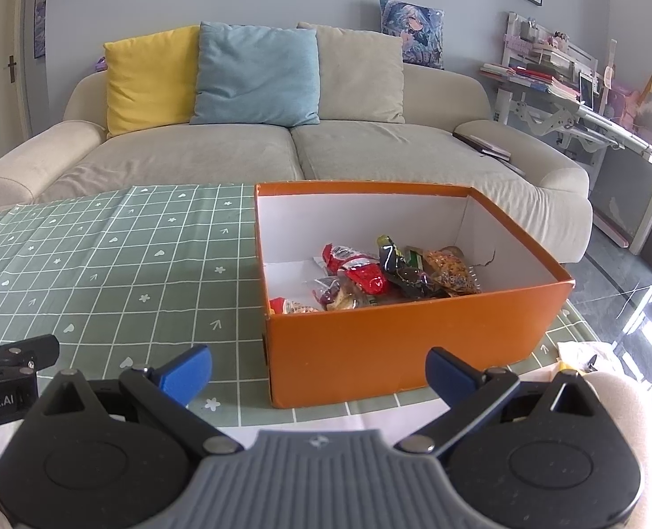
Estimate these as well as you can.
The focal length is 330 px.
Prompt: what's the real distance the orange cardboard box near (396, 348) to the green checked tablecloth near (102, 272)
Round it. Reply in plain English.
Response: About 16 in apart.

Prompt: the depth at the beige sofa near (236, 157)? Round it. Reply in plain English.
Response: Its depth is about 30 in.

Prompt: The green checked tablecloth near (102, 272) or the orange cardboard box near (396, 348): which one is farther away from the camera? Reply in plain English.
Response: Probably the green checked tablecloth.

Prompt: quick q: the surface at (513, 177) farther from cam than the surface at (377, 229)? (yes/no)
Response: Yes.

